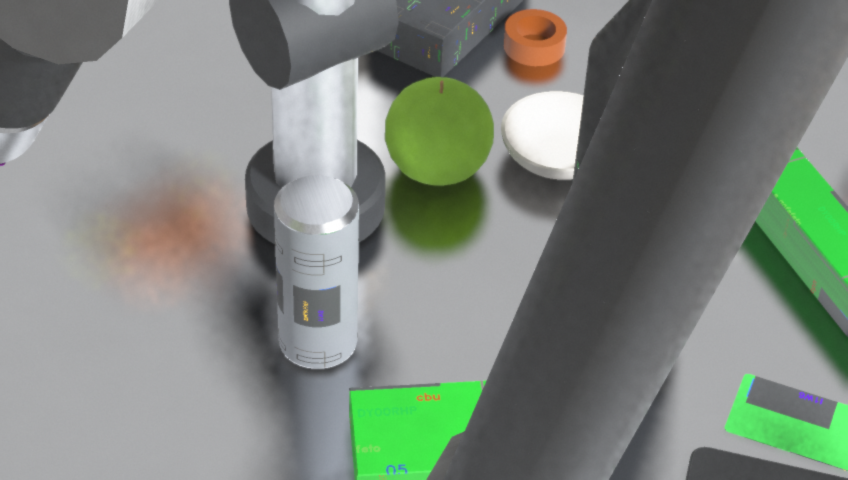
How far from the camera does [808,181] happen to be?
1.291 m

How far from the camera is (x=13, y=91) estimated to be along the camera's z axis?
788mm

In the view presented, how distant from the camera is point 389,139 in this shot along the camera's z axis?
130.3 centimetres

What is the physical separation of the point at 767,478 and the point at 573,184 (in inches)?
19.19

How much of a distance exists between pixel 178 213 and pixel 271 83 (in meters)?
0.165

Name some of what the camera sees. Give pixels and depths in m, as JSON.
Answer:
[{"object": "can", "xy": [317, 270], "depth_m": 1.131}, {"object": "bowl", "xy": [544, 133], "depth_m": 1.372}]

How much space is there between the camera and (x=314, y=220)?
1111 millimetres

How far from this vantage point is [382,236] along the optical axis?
1293mm

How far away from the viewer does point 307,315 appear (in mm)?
1161

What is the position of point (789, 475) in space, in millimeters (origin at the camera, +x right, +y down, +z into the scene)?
(232, 149, 1141)

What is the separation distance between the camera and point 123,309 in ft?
4.049

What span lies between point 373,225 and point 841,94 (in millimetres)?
405

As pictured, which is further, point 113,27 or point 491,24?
point 491,24

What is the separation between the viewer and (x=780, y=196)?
127.9 cm

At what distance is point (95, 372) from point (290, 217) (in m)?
0.188

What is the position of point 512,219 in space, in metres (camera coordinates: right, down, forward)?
(0.064, -0.015, 1.310)

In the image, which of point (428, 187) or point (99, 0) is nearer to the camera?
point (99, 0)

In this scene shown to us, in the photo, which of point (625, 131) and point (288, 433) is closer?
point (625, 131)
